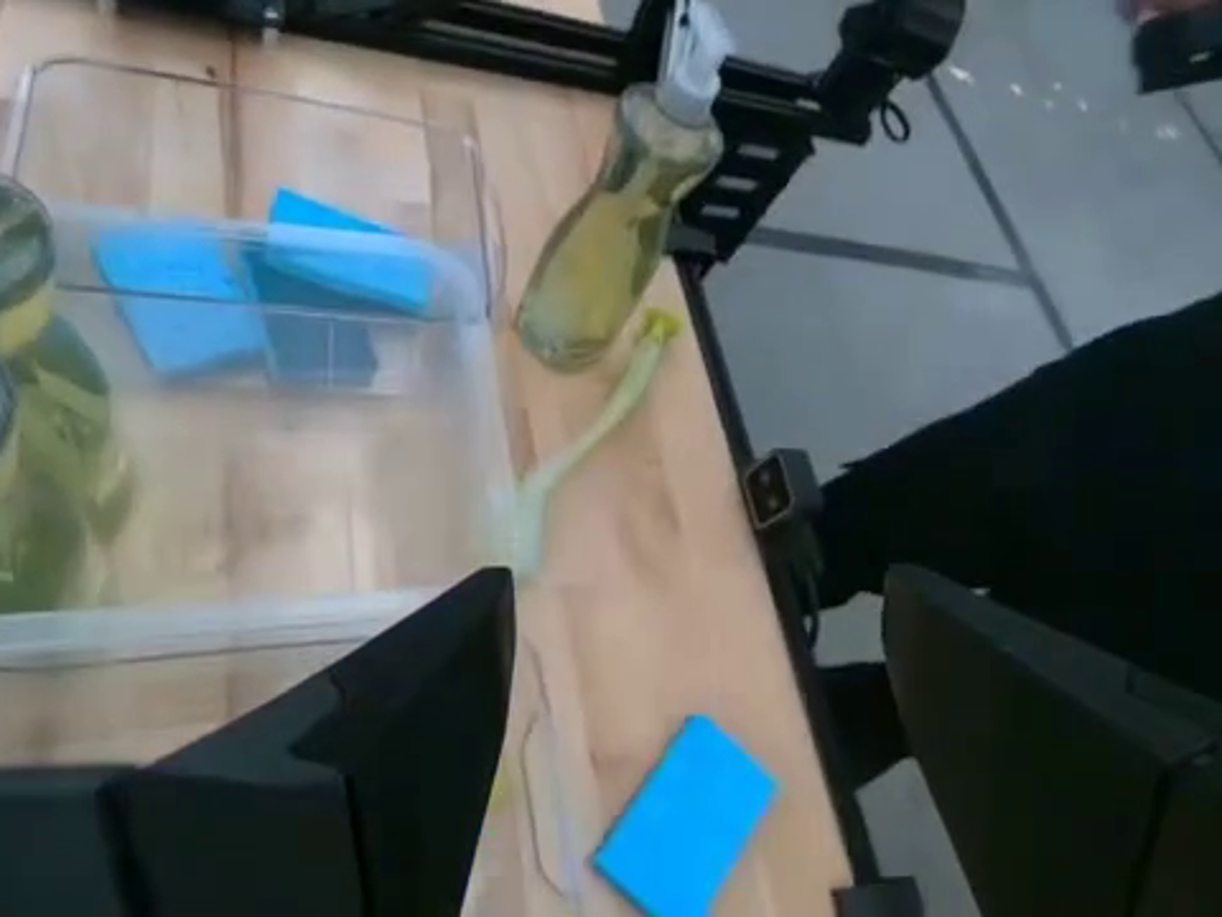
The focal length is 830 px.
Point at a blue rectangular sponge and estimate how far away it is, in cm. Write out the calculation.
Pixel: (683, 829)
Endpoints: (641, 789), (739, 858)
Apparent span = √((739 - 641)² + (858 - 789)²) = 120 px
Actual span ≈ 6.7 cm
Distance from the camera = focal length × actual span / apparent span = 830 × 6.7 / 120 = 46.3 cm
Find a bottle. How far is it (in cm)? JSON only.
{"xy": [604, 250], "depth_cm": 50.4}
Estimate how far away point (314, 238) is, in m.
0.491
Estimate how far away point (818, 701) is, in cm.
54.1
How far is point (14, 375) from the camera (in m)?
0.281
